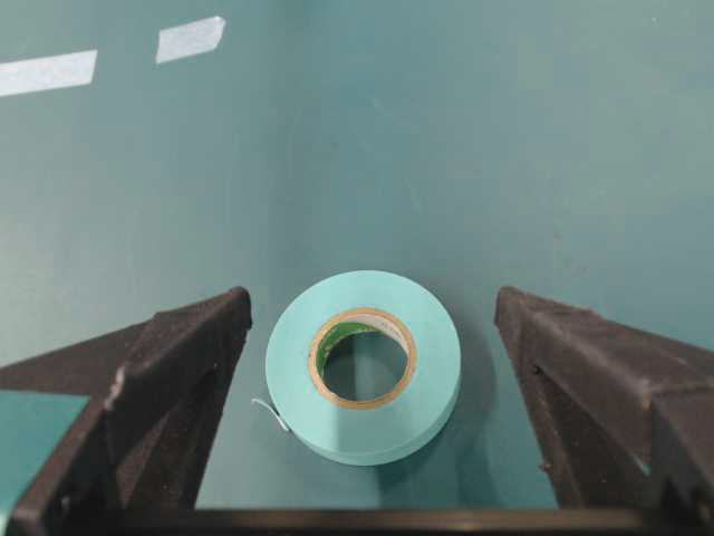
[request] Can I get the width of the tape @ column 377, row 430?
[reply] About 52 mm.
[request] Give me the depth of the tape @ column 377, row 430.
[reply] About 186 mm.
